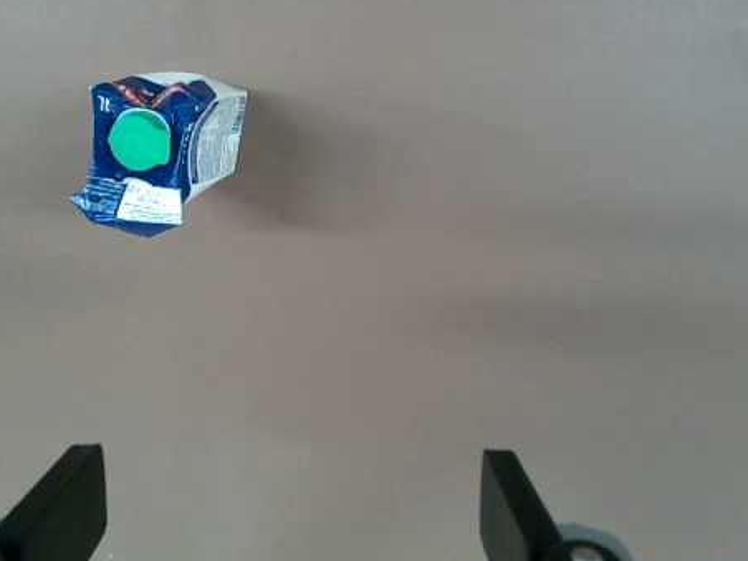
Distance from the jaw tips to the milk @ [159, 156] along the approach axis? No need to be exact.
20 cm
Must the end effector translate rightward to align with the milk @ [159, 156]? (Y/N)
N
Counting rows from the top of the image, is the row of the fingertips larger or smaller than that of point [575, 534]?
smaller
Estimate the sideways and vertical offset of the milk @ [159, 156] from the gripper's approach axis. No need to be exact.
9 cm left, then 8 cm up
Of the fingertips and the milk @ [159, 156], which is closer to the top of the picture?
the milk @ [159, 156]
